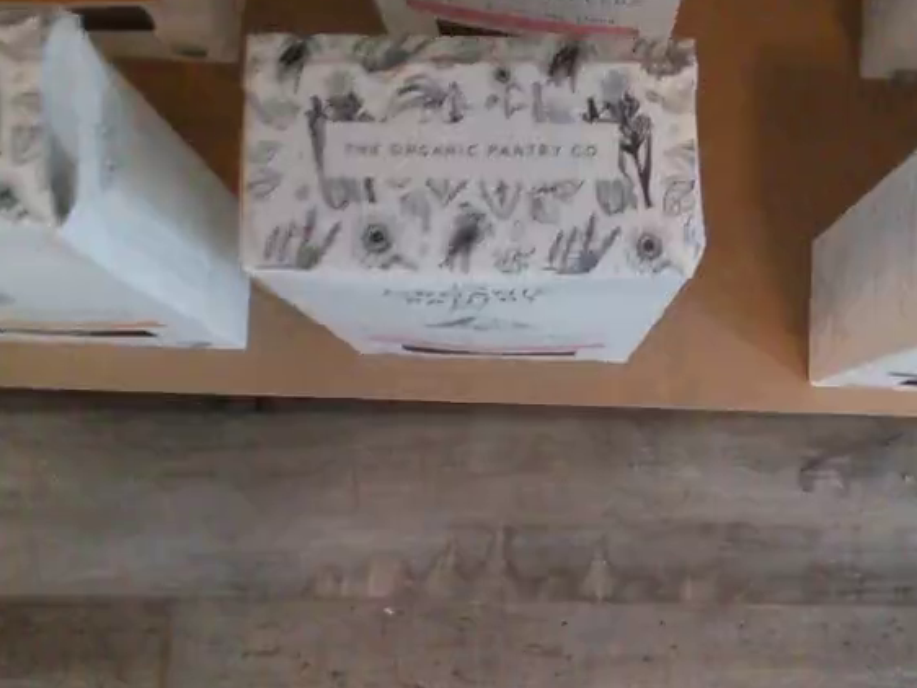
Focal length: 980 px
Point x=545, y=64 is 19 centimeters above the shelf.
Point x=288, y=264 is 18 centimeters above the shelf.
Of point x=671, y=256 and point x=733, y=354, point x=671, y=256 is higher.
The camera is 43 centimeters above the shelf.
